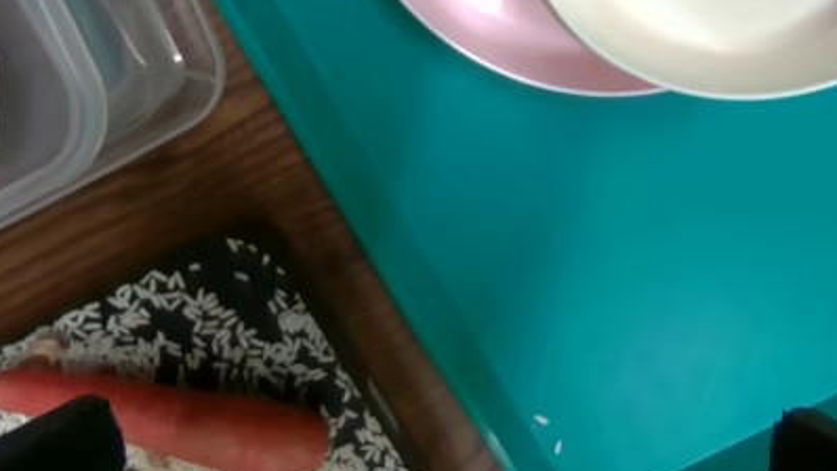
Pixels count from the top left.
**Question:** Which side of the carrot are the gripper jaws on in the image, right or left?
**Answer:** right

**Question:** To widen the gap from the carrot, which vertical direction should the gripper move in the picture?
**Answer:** up

